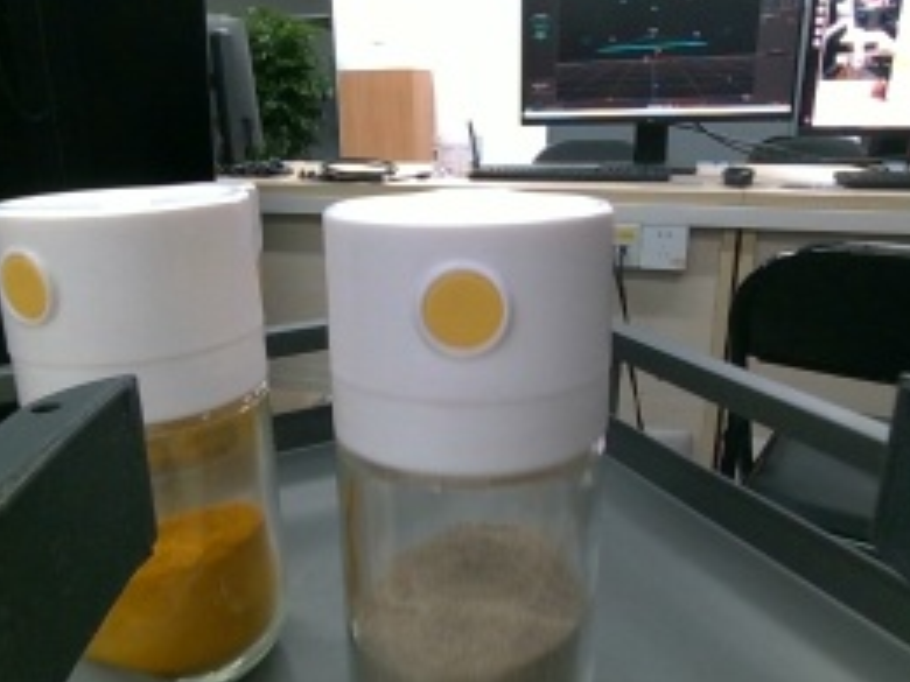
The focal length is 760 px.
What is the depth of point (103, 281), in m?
0.176
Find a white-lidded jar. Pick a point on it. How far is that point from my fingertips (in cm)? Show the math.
Where the fingertips would meet: at (503, 397), depth ~ 11.2 cm
White-lidded jar: at (467, 271), depth ~ 14.6 cm
Ahead = object depth - fingertip depth = 14.6 - 11.2 = 3.4 cm
Right of the fingertips ~ -0.4 cm
Down from the fingertips ~ -2.2 cm
Distance = sqrt(ahead**2 + right**2 + down**2) = sqrt(3.4**2 + (-0.4)**2 + (-2.2)**2) = 4.1 cm
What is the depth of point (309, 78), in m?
3.808
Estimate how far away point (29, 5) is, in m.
1.360
